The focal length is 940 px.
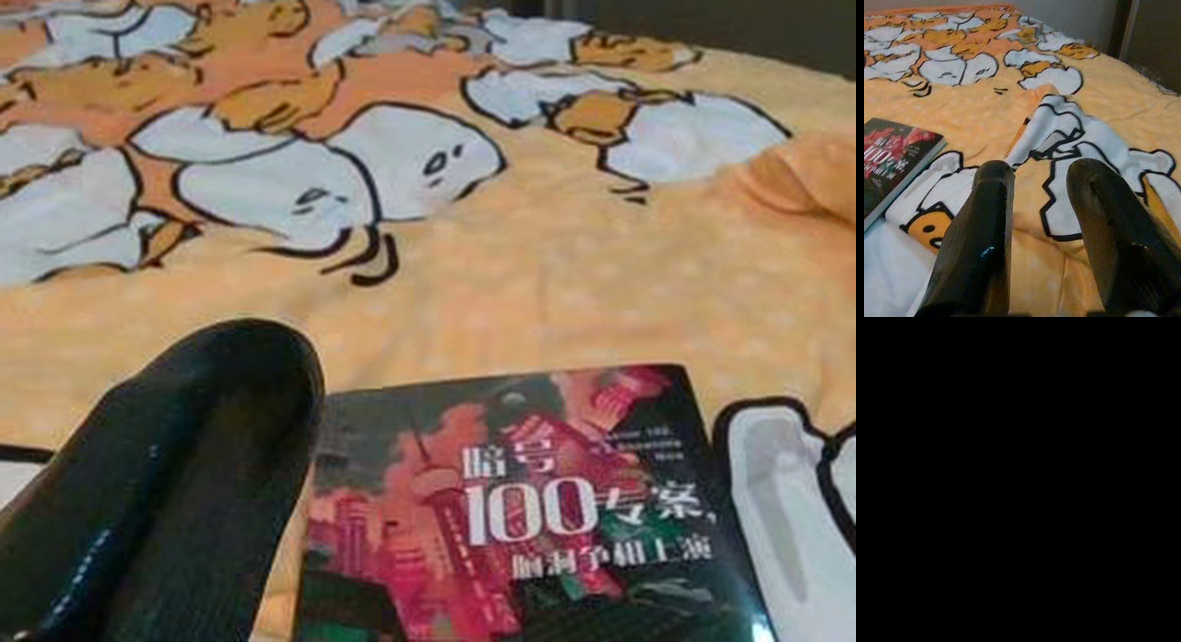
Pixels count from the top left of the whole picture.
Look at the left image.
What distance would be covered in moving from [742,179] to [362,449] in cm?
27.4

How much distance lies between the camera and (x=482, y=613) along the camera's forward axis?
27.8 centimetres

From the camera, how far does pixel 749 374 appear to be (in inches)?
14.24

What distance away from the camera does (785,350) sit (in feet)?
1.221

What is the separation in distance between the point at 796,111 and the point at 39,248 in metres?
0.491

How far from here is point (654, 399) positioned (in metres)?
0.337

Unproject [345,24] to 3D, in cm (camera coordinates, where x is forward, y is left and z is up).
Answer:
(87.1, 7.5, 27.8)

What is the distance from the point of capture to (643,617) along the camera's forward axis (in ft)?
0.884

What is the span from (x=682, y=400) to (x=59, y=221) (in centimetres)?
39.3

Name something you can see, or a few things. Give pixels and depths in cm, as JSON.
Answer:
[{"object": "book", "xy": [553, 627], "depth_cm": 27.1}]

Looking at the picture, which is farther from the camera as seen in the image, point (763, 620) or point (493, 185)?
point (493, 185)

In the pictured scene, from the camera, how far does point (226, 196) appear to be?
57.3cm

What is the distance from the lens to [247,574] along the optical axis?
8.7cm

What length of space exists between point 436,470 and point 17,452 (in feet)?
0.472

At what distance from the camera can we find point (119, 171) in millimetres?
617

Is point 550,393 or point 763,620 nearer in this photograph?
point 763,620

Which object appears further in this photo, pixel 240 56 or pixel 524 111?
pixel 240 56

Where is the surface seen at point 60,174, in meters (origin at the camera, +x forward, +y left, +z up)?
(0.623, 0.234, 0.095)
